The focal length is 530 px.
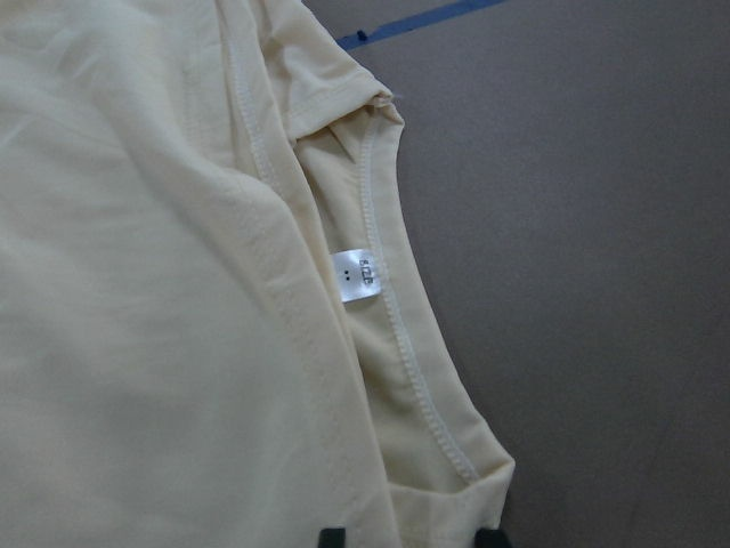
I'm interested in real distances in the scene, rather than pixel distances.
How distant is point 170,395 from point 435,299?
10.1cm

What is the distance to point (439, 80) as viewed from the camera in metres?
0.25

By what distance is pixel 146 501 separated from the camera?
170 millimetres

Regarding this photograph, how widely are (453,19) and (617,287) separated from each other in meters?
0.16

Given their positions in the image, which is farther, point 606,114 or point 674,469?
point 606,114

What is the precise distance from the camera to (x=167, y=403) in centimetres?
18.5

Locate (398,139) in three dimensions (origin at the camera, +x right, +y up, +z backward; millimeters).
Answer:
(14, 58, -233)

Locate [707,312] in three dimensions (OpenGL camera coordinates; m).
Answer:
(0.115, -0.013, -0.178)

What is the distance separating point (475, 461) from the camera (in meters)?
0.16

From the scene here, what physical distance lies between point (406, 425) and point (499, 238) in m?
0.08

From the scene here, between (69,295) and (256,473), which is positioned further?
(69,295)

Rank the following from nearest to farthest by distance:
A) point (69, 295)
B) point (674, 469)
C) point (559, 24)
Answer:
point (674, 469) → point (69, 295) → point (559, 24)

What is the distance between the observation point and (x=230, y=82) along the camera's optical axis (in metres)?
0.26

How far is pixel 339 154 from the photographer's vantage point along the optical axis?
235 mm

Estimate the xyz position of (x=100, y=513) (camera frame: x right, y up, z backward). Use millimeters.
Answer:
(-85, -77, -169)

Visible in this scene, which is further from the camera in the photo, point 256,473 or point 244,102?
point 244,102

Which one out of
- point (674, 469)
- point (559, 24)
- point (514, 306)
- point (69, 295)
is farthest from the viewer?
point (559, 24)

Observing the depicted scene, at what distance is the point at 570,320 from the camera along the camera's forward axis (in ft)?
0.60

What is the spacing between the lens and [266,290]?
199mm

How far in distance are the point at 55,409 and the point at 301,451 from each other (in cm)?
9.3

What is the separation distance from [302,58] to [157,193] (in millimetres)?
95

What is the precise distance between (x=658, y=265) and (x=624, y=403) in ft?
0.17

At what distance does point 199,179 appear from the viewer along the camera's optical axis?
224 millimetres
